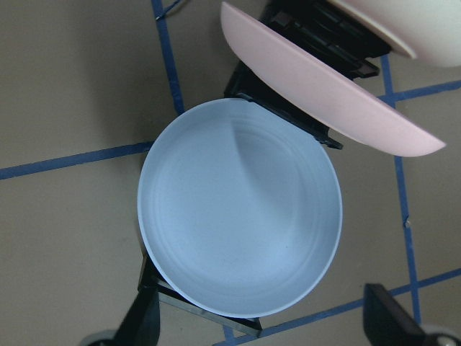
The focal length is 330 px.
<question>How much more forward travel do the fingers need to be level with the blue plate at (237, 209)? I need it in cm. Return JSON.</question>
<answer>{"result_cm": 18.5}</answer>
<question>How much more forward travel do the fingers need to be level with the pink plate at (324, 86)? I need it in cm. Return JSON.</question>
<answer>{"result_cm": 3.6}</answer>
<question>How should I move, left or right, to get my gripper in line with the pink plate at (324, 86)? Return JSON.</question>
<answer>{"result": "right"}</answer>
<question>left/right + up/down from the gripper's centerline to the blue plate at (237, 209)
I need it in cm. Return JSON. Count left and up as positive.</question>
<answer>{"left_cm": 0.9, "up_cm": 0.1}</answer>
